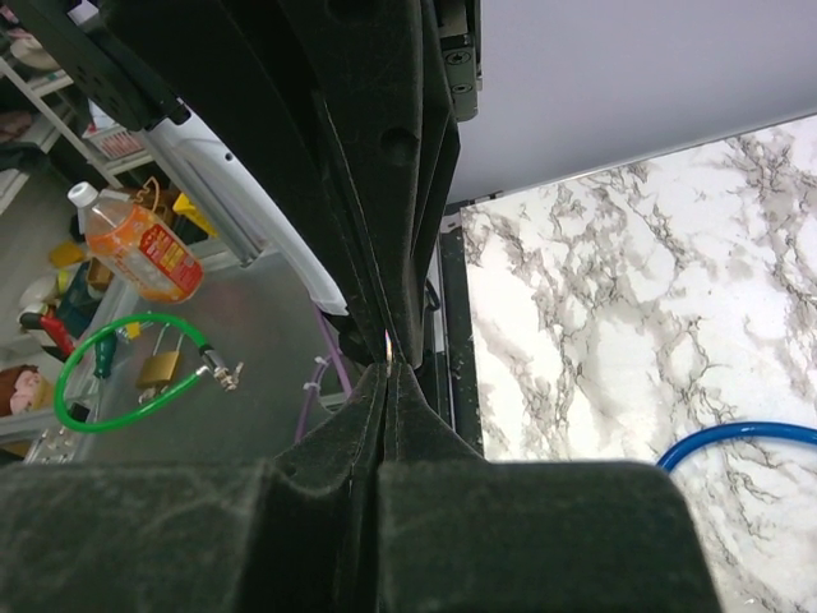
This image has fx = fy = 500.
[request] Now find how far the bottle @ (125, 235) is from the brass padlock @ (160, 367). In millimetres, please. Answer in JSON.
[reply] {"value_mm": 180}
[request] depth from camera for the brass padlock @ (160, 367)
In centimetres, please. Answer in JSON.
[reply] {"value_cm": 66.7}
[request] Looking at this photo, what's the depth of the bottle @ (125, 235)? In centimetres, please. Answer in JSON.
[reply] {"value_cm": 65.9}
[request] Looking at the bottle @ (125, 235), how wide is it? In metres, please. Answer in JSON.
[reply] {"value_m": 0.097}
